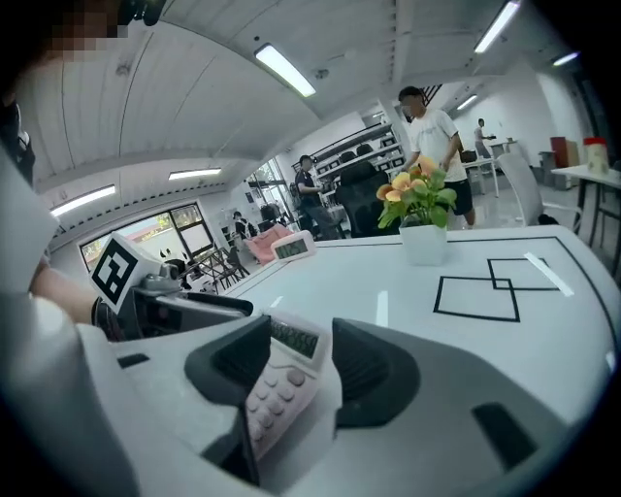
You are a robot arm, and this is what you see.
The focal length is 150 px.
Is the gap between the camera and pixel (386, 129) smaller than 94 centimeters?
no

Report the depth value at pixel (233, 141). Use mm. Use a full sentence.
Measured from the camera, pixel (233, 141) is 2489 millimeters away.

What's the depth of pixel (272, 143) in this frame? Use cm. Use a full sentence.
Looking through the camera, pixel (272, 143) is about 327.8 centimeters away.

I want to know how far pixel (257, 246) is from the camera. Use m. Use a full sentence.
Along the camera's viewing axis, pixel (257, 246) is 1.886 meters out.

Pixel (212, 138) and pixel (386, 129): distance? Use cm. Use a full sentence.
The distance separating pixel (212, 138) and pixel (386, 129) is roughly 337.8 centimeters.

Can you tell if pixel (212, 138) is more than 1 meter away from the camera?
yes

